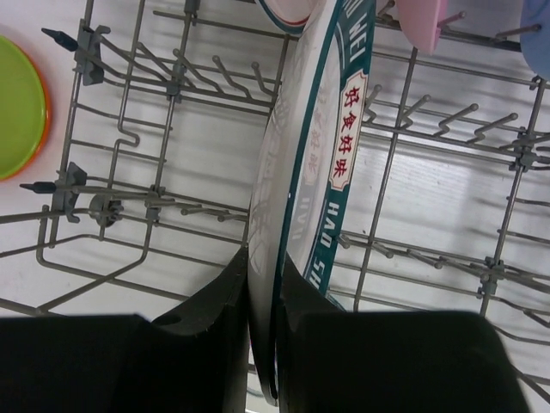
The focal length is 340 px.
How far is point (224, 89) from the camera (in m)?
0.328
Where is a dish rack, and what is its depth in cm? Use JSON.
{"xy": [415, 128], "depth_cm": 31.7}
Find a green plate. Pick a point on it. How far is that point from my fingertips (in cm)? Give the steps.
Where the fingertips would meet: at (264, 253), depth: about 14.9 cm
Green plate: at (21, 92), depth: about 33.6 cm
Forward = object depth - fingertip depth = 33.6 - 14.9 = 18.7 cm
Right of the fingertips: about -25.0 cm
Down from the fingertips: about -13.6 cm
Distance = sqrt(forward^2 + right^2 + down^2) = sqrt(18.7^2 + (-25.0)^2 + (-13.6)^2) = 34.1 cm
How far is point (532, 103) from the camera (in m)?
0.302
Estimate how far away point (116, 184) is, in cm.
34.4
